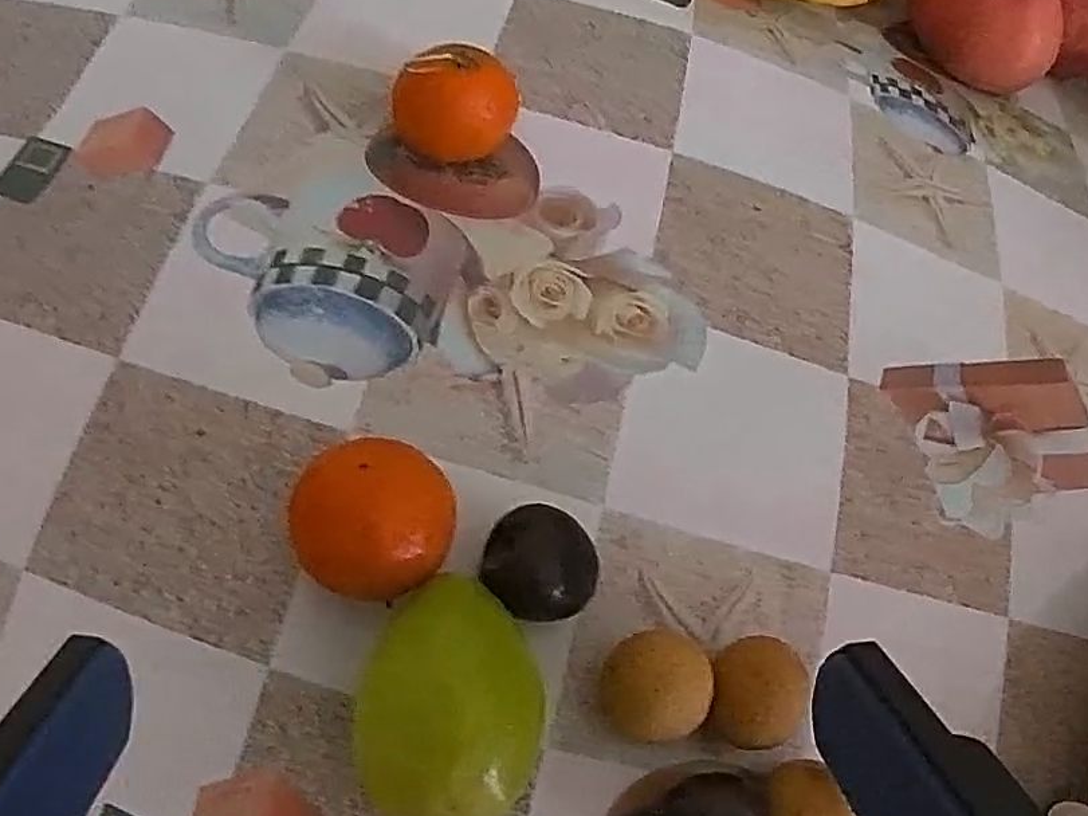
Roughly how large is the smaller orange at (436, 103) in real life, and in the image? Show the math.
Actual size: about 3.8 cm
Opposite edges: (391, 103), (519, 103)
Size in the image = 519 - 391 = 128 px
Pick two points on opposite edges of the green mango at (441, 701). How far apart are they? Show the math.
Actual size: about 3.7 cm
Opposite edges: (358, 689), (544, 716)
Size in the image = sqrt((544 - 358)^2 + (716 - 689)^2) = 188 px
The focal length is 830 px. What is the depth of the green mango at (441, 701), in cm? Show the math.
Depth = focal length * actual size / size in the image = 830 * 3.7 / 188 = 16.3 cm
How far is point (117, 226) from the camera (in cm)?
22.6
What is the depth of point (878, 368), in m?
0.234
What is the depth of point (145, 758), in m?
0.167
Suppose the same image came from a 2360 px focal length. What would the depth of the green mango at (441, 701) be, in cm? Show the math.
Depth = focal length * actual size / size in the image = 2360 * 3.7 / 188 = 46.4 cm
